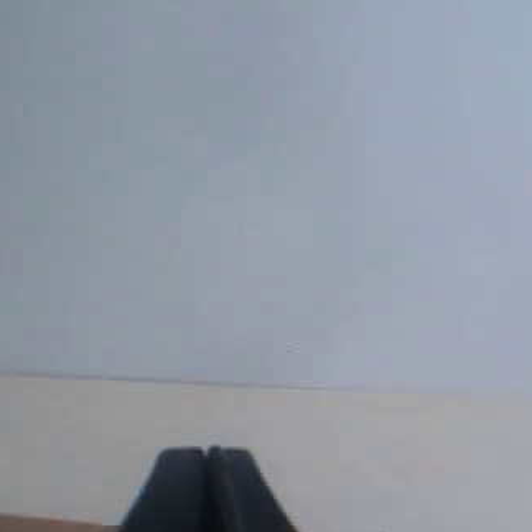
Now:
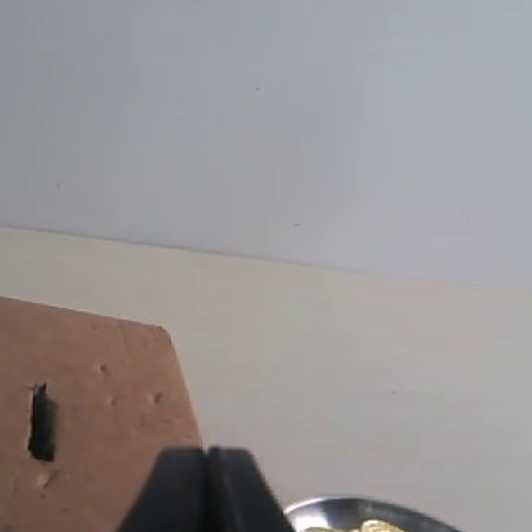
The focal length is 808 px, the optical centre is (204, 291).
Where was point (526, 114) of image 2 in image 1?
[504, 239]
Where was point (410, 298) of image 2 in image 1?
[401, 419]
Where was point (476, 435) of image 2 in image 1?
out of view
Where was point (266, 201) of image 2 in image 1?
[255, 333]
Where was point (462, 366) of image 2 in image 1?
[450, 495]
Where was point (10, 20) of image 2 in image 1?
[6, 192]
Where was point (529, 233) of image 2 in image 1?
[517, 346]
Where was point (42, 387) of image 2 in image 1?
out of view
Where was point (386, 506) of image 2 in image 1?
out of view
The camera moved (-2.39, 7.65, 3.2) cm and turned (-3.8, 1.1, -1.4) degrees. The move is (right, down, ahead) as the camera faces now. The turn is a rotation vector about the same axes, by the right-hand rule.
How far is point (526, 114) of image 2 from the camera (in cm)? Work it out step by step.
Match in image 1: (504, 239)
Lens distortion: small
With the camera's turn undone = (504, 239) rotated by (3.8, -1.1, 1.4) degrees = (490, 193)
Disparity in y = 193 - 114 = 79 px
Pixels from centre = 193 - 291 = -98 px
Depth = (focal length * move down - pixels from centre * move ahead) / disparity = (808 * 7.65 - (-98) * 3.2) / 79 = (6181.2 - (-313.6)) / 79 = 6494.8 / 79 = 82.2 cm
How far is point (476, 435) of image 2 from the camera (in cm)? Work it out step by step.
Match in image 1: out of view, so can't triangulate
Estimated depth: about 63.1 cm
